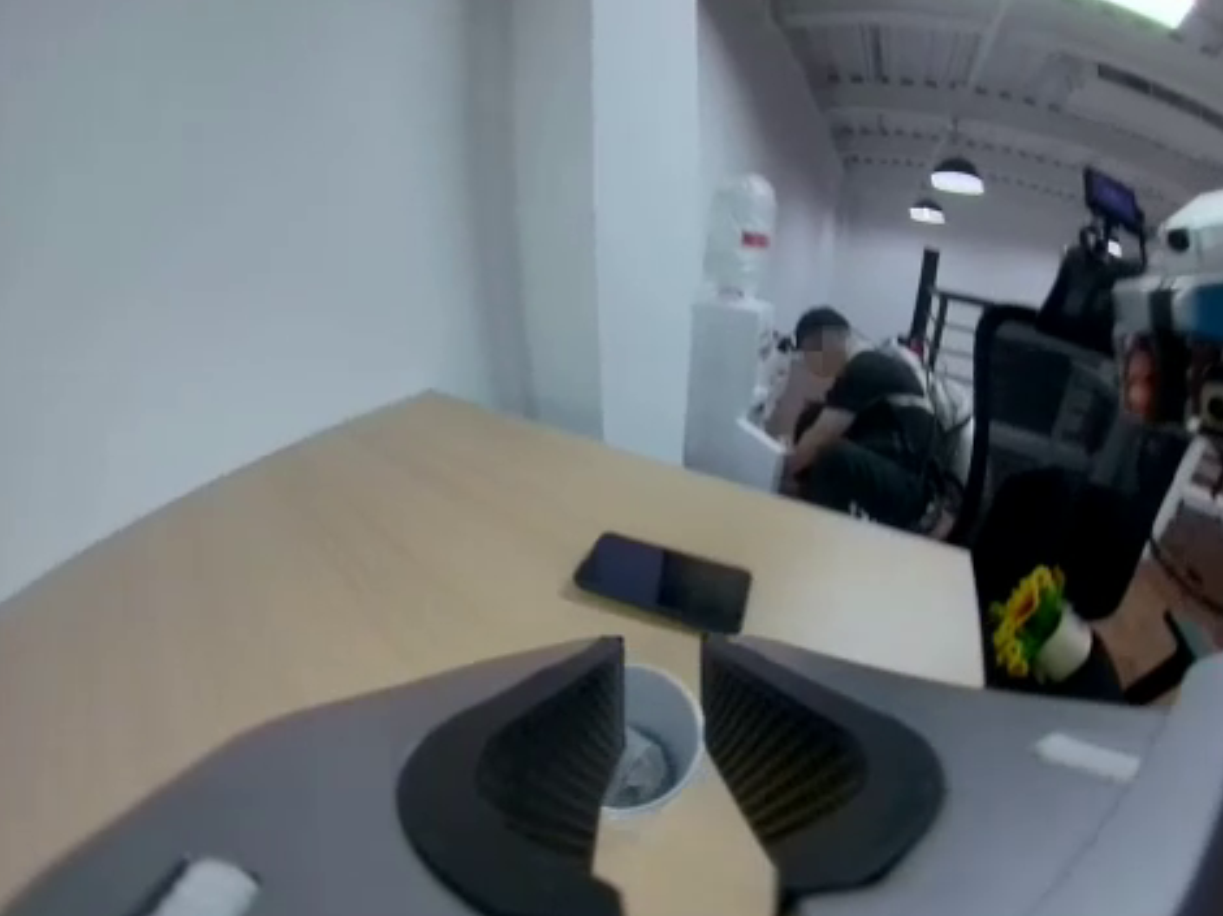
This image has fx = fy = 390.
Operator: How far back from the lens is the small white cup located at (659,706) (inches)?
Robot: 7.5 in.
Operator: How long does the phone measure from end to end (inches)?
Robot: 6.0 in.
Operator: What's the distance from my viewpoint to the phone (inches)?
Robot: 13.1 in.
